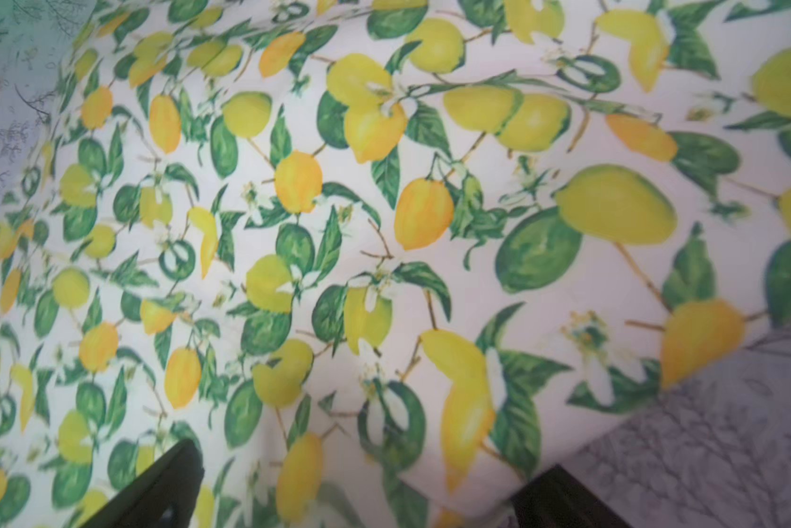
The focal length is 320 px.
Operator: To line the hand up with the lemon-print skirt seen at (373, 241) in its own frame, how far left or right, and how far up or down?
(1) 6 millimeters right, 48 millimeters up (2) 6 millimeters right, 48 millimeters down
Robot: 1
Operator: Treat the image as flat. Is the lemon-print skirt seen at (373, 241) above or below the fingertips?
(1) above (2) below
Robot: 1
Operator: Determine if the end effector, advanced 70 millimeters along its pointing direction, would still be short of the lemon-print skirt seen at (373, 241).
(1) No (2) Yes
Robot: 1
